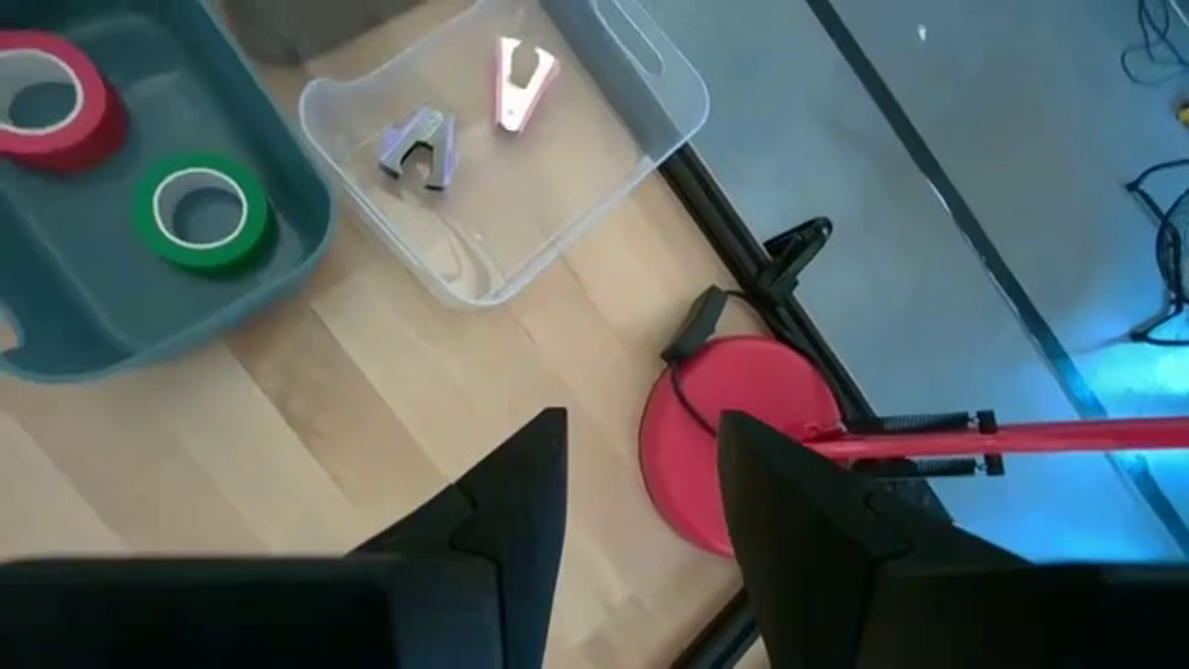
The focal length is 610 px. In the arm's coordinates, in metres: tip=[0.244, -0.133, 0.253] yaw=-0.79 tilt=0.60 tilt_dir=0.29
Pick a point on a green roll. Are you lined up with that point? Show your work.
Green roll: at (188, 173)
Spot straight below the gripper: (470, 432)
Gap right in the picture: about -0.154 m
Gap up in the picture: about 0.132 m
Picture right, in the arm's axes = (cos(yaw), sin(yaw)) = (cos(-0.79), sin(-0.79)) = (0.704, -0.710)
Picture up, in the arm's axes = (-sin(yaw), cos(yaw)) = (0.710, 0.704)
Move = gap right * picture right + gap up * picture up = -0.154 * (0.704, -0.710) + 0.132 * (0.710, 0.704) = (-0.015, 0.202) m
New position = tip + move = (0.244, -0.133) + (-0.015, 0.202) = (0.229, 0.069) m
Length of the move = sqrt((-0.015)^2 + 0.202^2) = 0.203 m
Lined up (within 0.02 m)? 0.203 >= 0.02, so no
